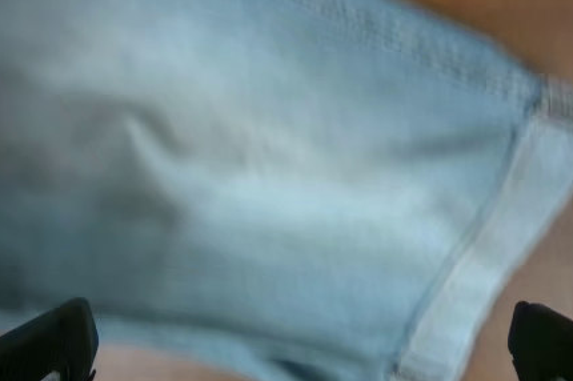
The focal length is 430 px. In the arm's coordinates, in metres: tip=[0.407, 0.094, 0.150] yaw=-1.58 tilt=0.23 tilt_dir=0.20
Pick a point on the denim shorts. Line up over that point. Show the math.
Denim shorts: at (216, 145)
Going straight down, the gripper lands at: (326, 167)
Offset right in the picture: about -0.064 m
Offset up in the picture: about 0.011 m
Picture right, in the arm's axes = (cos(yaw), sin(yaw)) = (cos(-1.58), sin(-1.58)) = (-0.009, -1.000)
Picture up, in the arm's axes = (-sin(yaw), cos(yaw)) = (1.000, -0.009)
Move = offset right * picture right + offset up * picture up = -0.064 * (-0.009, -1.000) + 0.011 * (1.000, -0.009) = (0.012, 0.064) m
Goal = tip + move = (0.407, 0.094) + (0.012, 0.064) = (0.419, 0.158) m
Distance to move = sqrt(0.012^2 + 0.064^2) = 0.065 m
Lined up to begin with (within 0.02 m)? 0.065 >= 0.02, so no
